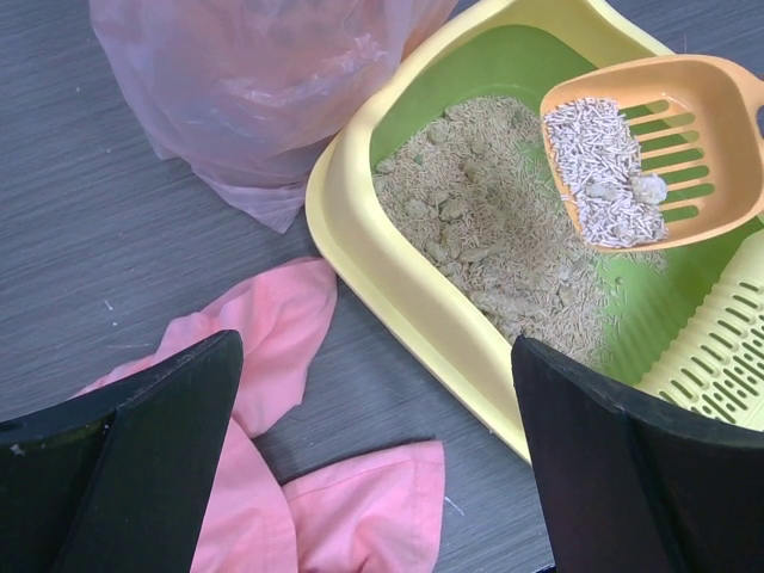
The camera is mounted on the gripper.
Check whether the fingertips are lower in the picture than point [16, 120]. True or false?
True
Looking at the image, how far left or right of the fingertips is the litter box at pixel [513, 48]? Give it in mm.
113 millimetres right
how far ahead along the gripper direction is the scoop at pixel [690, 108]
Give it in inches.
Around 6.5 inches
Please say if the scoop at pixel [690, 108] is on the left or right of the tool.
Right
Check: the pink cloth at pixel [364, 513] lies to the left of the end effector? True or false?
True
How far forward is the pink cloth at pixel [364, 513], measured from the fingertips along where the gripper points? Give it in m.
Around 0.013 metres
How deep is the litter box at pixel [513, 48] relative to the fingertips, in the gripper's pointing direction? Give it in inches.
Around 13.0 inches
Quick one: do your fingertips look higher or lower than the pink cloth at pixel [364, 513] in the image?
Higher
